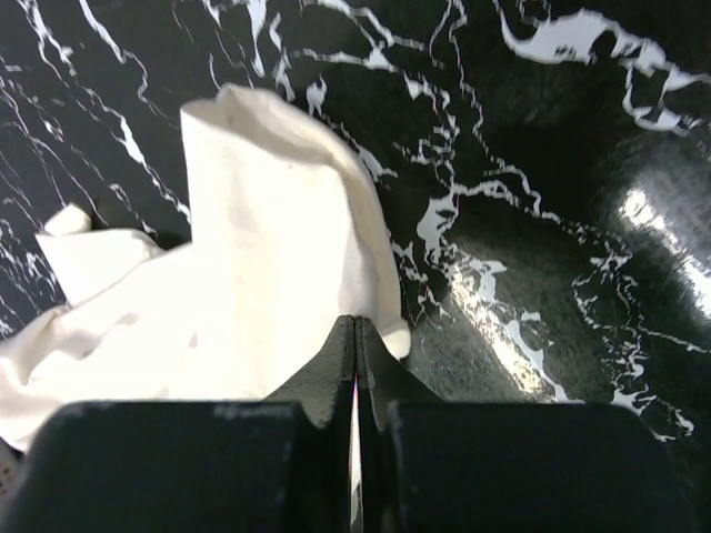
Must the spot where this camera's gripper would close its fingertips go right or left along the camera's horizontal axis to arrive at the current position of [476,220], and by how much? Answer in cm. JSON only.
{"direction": "right", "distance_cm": 5.0}

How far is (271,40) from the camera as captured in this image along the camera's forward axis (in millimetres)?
198

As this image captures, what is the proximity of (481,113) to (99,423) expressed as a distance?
6.55 inches

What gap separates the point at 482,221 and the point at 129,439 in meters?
0.166

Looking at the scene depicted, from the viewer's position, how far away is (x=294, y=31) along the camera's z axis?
0.191 meters

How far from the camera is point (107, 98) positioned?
10.27 inches

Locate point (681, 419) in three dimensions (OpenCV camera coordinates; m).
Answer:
(0.127, 0.058, 0.170)

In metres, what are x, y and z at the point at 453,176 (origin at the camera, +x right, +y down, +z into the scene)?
(0.039, -0.039, 0.180)

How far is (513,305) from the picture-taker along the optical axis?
0.610ft

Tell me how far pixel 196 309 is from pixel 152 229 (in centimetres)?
6.9

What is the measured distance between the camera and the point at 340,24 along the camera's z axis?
181 mm

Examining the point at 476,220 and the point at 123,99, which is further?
the point at 123,99

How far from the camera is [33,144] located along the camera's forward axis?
0.313 m

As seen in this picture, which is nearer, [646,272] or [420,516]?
[420,516]

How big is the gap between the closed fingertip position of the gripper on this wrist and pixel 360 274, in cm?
3.2

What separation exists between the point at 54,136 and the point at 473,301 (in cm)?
30.1

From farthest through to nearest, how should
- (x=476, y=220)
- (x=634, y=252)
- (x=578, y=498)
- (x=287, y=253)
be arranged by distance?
(x=287, y=253), (x=476, y=220), (x=634, y=252), (x=578, y=498)

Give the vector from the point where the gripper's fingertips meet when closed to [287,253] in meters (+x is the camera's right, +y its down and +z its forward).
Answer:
(-0.032, -0.027, 0.053)

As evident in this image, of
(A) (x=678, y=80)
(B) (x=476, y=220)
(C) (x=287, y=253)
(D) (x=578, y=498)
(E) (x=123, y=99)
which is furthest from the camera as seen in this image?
(E) (x=123, y=99)

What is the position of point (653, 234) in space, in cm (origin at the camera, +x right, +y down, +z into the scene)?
(10.5, -1.3, 15.3)

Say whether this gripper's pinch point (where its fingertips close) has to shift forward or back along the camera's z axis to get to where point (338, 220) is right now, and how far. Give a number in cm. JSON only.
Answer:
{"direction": "forward", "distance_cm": 3.2}

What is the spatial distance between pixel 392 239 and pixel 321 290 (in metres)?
0.041

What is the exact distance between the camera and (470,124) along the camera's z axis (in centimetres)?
17.0

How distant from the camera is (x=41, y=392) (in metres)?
0.309

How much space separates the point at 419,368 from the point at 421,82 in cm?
13.3

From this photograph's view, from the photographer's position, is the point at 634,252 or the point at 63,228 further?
the point at 63,228

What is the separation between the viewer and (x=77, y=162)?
0.296m
